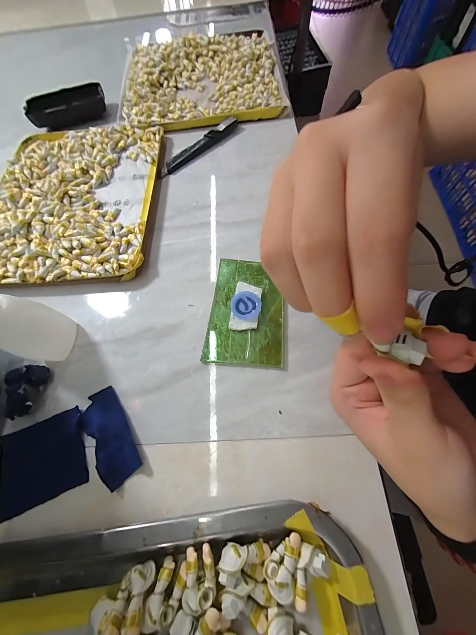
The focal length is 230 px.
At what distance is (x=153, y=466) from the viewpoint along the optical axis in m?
0.176

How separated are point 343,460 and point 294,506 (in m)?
0.049

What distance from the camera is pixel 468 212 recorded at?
40.14 inches

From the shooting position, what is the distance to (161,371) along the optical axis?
20.4 centimetres

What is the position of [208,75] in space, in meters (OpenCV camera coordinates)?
(-0.047, -0.386, 0.374)

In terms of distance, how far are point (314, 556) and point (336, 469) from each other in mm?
51

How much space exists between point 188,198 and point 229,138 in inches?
4.54

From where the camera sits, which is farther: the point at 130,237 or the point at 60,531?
the point at 130,237

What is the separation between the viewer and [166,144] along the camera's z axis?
12.90 inches

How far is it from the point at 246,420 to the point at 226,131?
1.168 ft

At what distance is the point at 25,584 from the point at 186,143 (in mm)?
452

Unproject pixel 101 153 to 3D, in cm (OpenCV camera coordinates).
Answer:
(-17.9, -21.5, 30.6)

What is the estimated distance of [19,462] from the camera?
182 mm

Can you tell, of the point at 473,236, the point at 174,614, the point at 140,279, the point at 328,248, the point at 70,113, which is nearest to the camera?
the point at 328,248

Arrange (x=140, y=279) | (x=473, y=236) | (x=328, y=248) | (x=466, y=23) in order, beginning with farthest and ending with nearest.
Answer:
(x=466, y=23) → (x=473, y=236) → (x=140, y=279) → (x=328, y=248)

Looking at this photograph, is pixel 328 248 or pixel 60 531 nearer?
pixel 328 248

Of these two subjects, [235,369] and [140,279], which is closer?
[235,369]

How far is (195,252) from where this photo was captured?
251 mm

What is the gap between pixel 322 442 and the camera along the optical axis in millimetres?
175

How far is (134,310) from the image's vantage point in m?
0.228

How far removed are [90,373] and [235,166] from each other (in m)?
0.287

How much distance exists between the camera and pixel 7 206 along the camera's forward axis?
0.868ft

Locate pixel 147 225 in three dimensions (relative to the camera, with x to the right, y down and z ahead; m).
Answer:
(-0.102, -0.103, 0.265)
